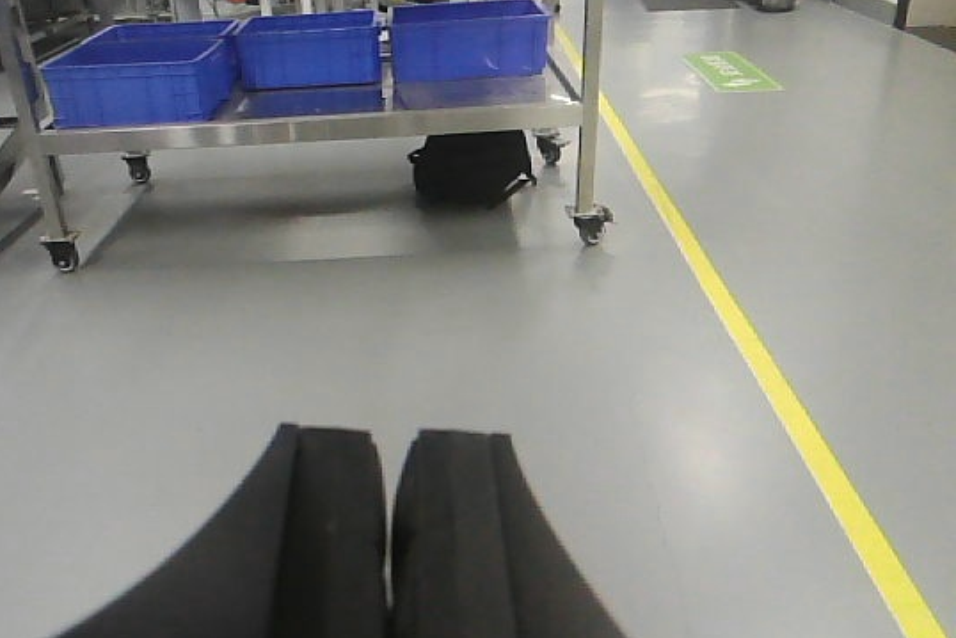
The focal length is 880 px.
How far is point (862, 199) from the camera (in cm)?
249.6
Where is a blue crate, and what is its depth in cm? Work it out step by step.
Position in the image: (455, 41)
Endpoints: (391, 44), (547, 36)
Span in pixels = √((547 − 391)² + (44 − 36)²) = 156 px
Real span ≈ 42.3 cm
Depth = focal length × real span / span in pixels = 880 × 42.3 / 156 = 238.6 cm
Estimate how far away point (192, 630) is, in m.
0.078
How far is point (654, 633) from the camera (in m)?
1.213
